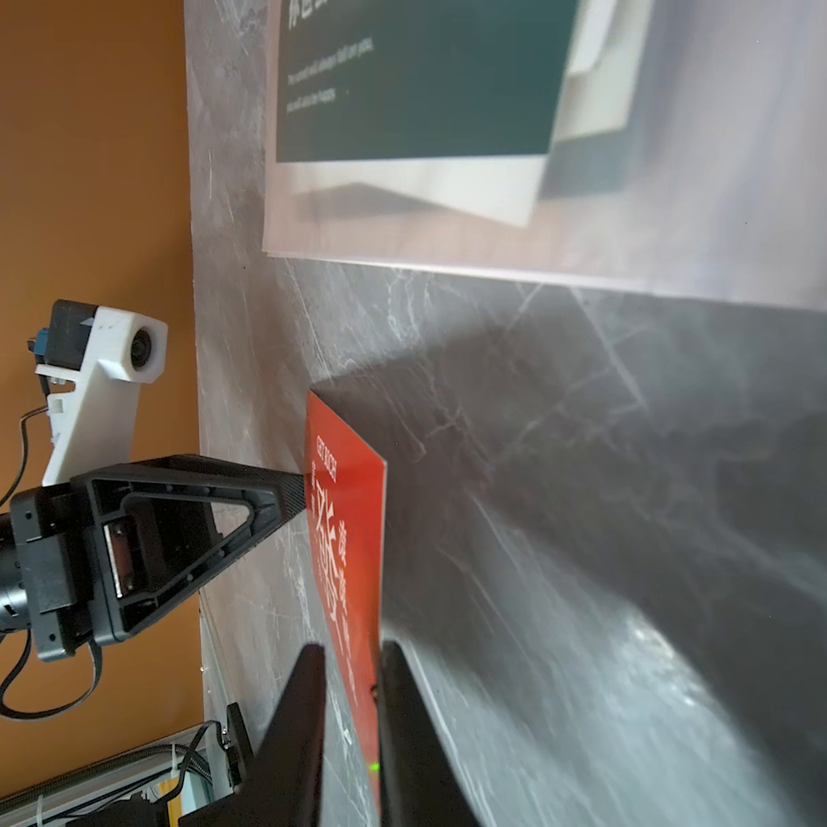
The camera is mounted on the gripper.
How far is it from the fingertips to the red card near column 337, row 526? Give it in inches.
2.6

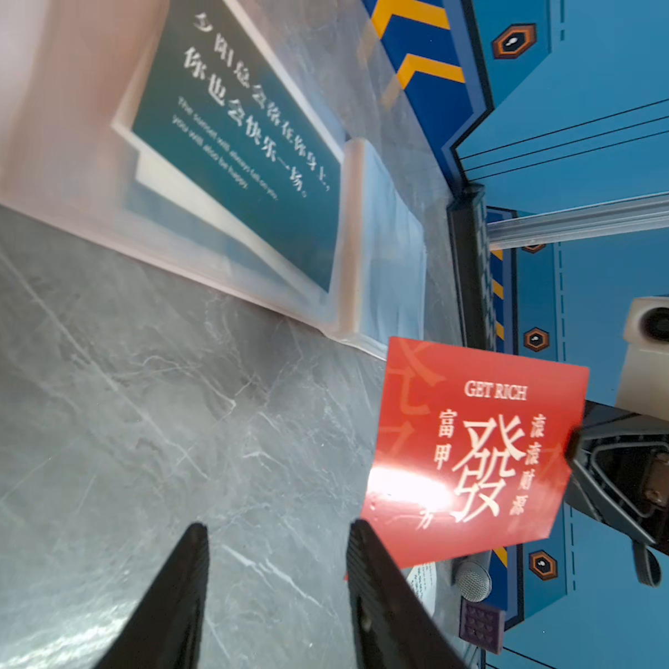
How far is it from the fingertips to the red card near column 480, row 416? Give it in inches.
4.6

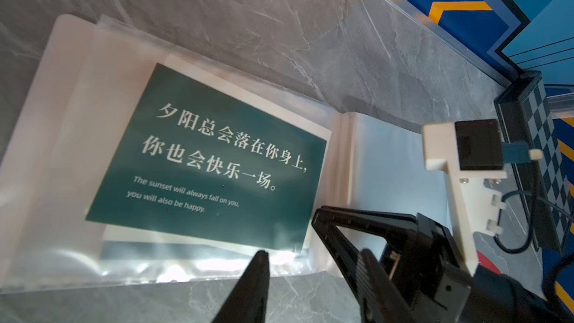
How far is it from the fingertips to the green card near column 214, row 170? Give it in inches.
4.1

